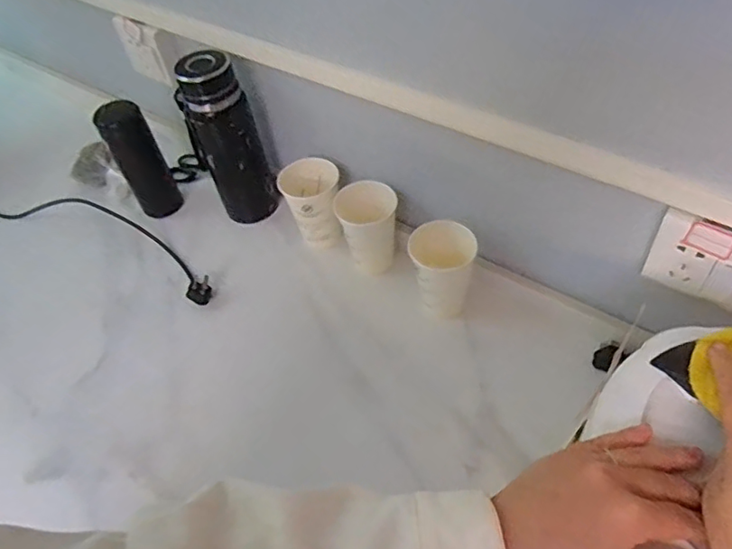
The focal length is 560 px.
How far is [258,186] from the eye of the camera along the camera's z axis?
2.878ft

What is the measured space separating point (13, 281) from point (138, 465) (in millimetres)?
465

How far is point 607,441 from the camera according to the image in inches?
14.31

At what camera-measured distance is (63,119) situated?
1340mm

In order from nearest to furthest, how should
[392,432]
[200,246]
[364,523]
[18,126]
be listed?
[364,523]
[392,432]
[200,246]
[18,126]

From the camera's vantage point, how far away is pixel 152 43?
0.86m

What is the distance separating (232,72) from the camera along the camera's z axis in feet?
2.46

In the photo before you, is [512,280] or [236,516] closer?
[236,516]

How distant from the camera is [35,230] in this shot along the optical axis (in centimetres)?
92.8

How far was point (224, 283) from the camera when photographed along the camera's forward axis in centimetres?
81.9

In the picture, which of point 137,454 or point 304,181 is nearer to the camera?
point 137,454

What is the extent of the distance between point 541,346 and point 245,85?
1.723 feet

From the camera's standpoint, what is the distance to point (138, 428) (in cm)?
67.7

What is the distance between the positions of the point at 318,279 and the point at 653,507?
577mm

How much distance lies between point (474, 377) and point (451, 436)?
0.255 ft

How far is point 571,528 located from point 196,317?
58.6cm

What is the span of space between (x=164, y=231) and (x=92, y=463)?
0.39m

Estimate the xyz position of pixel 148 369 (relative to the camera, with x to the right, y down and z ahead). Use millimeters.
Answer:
(-272, 120, 735)

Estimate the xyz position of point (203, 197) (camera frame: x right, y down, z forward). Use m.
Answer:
(-0.266, -0.128, 0.957)

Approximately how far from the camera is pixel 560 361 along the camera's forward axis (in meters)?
0.65

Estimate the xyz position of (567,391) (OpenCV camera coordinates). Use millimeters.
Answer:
(229, 133, 625)

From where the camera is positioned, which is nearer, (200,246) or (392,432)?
(392,432)

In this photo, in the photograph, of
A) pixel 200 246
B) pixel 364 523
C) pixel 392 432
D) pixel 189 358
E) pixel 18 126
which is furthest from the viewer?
pixel 18 126
